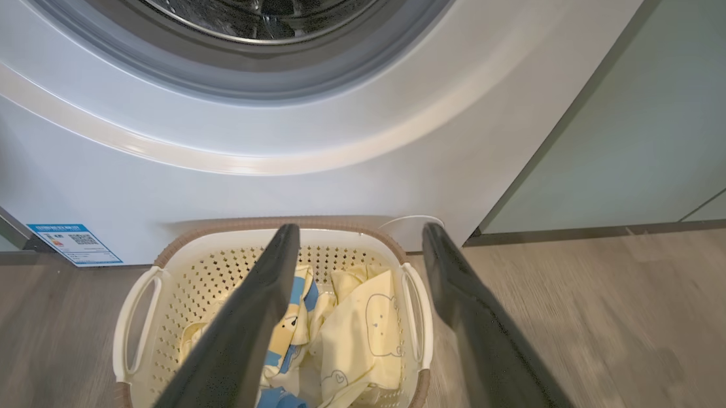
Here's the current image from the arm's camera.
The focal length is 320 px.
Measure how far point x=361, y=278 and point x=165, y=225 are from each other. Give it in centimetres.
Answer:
25.7 centimetres
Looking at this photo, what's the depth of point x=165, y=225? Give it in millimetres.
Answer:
394 millimetres
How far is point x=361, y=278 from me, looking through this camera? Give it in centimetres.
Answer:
44.1 centimetres
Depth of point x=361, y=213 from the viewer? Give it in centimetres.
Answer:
41.9 centimetres
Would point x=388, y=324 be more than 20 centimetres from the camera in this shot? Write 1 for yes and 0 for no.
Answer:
1
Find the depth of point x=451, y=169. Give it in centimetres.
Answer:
36.2 centimetres
